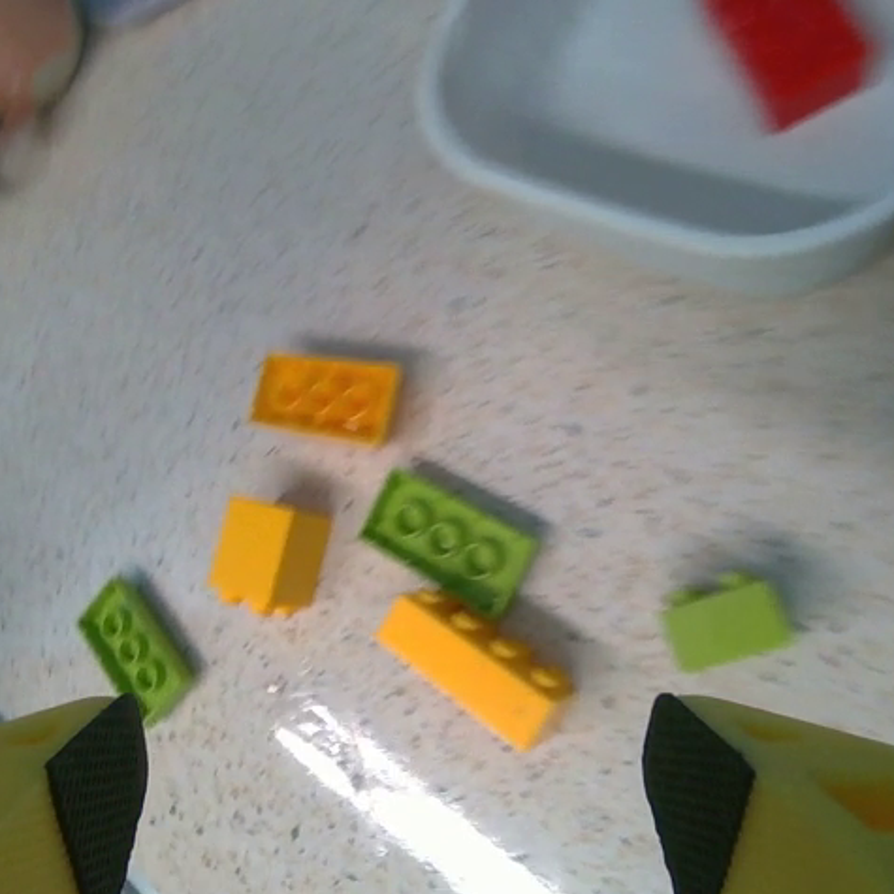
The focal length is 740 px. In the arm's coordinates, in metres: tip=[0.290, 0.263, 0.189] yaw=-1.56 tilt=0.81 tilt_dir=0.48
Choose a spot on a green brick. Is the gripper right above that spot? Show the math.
Green brick: pixel (127, 638)
Spot straight below the gripper: (621, 675)
Error right in the picture ≈ -0.211 m
Error up in the picture ≈ 0.015 m
Picture right, in the arm's axes = (cos(yaw), sin(yaw)) = (cos(-1.56), sin(-1.56)) = (0.011, -1.000)
Picture up, in the arm's axes = (-sin(yaw), cos(yaw)) = (1.000, 0.011)
Move = error right · picture right + error up · picture up = -0.211 · (0.011, -1.000) + 0.015 · (1.000, 0.011) = (0.013, 0.211) m
Target = tip + move = (0.290, 0.263) + (0.013, 0.211) = (0.303, 0.474) m
Length of the move = √(0.013² + 0.211²) = 0.211 m
Lined up (within 0.02 m)? 0.211 ≥ 0.02, so no
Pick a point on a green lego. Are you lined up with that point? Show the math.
Green lego: pixel (428, 527)
Spot straight below the gripper: (621, 675)
Error right in the picture ≈ -0.065 m
Error up in the picture ≈ 0.055 m
Picture right, in the arm's axes = (cos(yaw), sin(yaw)) = (cos(-1.56), sin(-1.56)) = (0.011, -1.000)
Picture up, in the arm's axes = (-sin(yaw), cos(yaw)) = (1.000, 0.011)
Move = error right · picture right + error up · picture up = -0.065 · (0.011, -1.000) + 0.055 · (1.000, 0.011) = (0.054, 0.066) m
Target = tip + move = (0.290, 0.263) + (0.054, 0.066) = (0.344, 0.329) m
Length of the move = √(0.054² + 0.066²) = 0.085 m
Lined up (within 0.02 m)? 0.085 ≥ 0.02, so no
